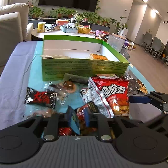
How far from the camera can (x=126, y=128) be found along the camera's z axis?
0.066 m

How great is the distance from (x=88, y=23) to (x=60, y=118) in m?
2.857

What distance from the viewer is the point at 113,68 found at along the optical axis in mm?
302

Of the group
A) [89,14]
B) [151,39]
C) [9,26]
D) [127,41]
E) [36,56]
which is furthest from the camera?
[151,39]

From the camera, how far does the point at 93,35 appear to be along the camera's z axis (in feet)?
3.819

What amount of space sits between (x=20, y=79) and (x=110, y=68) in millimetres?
273

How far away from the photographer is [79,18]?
45.91 inches

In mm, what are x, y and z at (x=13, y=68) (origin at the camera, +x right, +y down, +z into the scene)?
(-232, -55, 255)

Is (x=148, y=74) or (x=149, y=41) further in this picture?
(x=149, y=41)

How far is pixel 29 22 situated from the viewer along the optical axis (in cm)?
169.9

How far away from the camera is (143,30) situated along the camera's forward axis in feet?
10.710

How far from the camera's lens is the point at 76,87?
0.841 ft

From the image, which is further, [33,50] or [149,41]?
[149,41]

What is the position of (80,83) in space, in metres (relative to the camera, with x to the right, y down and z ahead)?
(-0.008, -0.002, 0.269)

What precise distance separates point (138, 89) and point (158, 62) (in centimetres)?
425.2

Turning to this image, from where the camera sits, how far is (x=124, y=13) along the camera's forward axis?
255.5cm

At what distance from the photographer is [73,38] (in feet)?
1.289

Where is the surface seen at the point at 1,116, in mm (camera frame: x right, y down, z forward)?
(-175, 69, 140)

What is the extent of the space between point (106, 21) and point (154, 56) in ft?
9.399

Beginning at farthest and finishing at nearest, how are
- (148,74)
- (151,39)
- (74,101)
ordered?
1. (151,39)
2. (148,74)
3. (74,101)

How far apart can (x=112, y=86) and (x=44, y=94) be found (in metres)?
0.146

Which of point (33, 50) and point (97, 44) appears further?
point (97, 44)

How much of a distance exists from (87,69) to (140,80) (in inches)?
10.86
